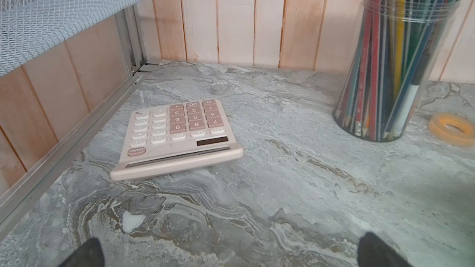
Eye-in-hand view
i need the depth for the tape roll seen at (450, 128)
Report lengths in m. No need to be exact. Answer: around 0.31 m
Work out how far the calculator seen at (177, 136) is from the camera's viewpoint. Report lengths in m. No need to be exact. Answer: around 0.29 m
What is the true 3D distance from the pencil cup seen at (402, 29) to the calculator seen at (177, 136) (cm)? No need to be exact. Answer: around 25 cm
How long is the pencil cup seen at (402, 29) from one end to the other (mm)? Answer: around 148 mm
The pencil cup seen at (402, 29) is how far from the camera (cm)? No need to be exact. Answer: around 24 cm
